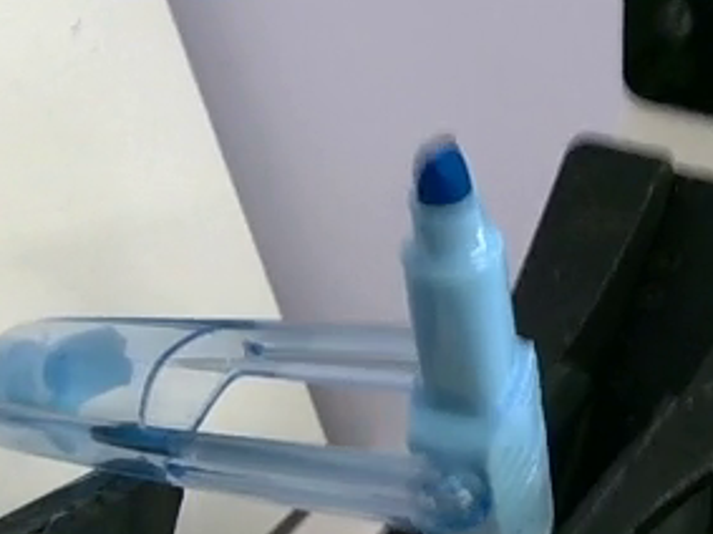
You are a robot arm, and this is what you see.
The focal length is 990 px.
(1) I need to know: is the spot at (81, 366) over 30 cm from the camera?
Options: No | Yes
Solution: No
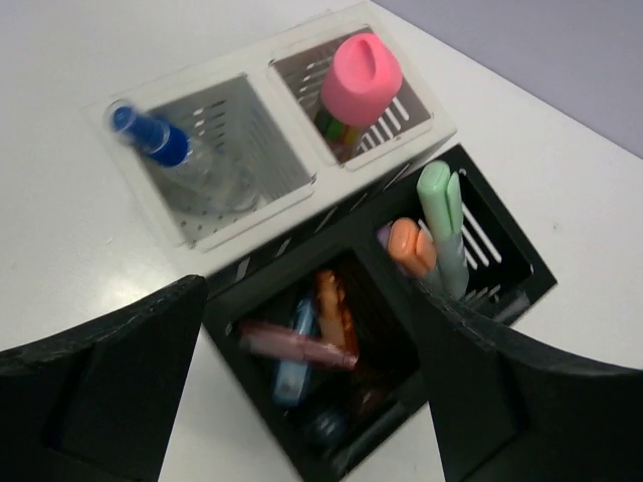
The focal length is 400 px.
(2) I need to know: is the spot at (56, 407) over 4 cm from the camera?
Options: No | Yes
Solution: Yes
